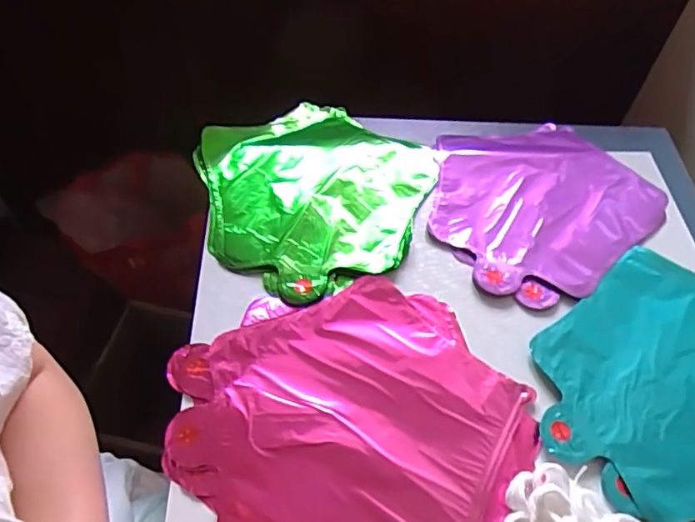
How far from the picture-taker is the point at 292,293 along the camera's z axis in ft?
1.646

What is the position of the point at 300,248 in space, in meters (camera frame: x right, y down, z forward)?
(-0.044, -0.011, 0.528)

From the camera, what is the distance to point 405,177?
0.596 meters

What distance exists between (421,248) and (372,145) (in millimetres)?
153

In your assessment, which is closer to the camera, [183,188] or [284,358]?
[284,358]

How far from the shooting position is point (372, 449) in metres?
0.426

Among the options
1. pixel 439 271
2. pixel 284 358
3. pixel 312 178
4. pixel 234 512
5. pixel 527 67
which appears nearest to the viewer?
pixel 234 512

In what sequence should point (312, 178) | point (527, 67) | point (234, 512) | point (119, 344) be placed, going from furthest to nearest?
point (527, 67) → point (119, 344) → point (312, 178) → point (234, 512)

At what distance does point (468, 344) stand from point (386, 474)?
0.441 feet

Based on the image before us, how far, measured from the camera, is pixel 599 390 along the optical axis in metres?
0.463

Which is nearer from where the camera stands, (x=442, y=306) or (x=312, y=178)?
(x=442, y=306)

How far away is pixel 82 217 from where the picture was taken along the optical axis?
42.58 inches

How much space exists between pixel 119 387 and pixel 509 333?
0.694m

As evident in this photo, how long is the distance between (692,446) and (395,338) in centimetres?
24.4

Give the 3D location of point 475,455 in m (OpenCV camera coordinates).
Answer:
(0.096, 0.146, 0.425)

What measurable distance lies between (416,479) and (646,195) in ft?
1.325

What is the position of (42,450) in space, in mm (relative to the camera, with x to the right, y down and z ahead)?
(-194, 121, 361)

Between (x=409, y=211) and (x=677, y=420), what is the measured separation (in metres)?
0.289

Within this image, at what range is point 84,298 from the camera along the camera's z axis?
1.020 meters

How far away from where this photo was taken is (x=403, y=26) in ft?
3.435

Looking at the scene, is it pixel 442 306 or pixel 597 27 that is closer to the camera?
pixel 442 306

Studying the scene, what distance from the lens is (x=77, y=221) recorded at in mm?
1075

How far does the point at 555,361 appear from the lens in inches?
18.67
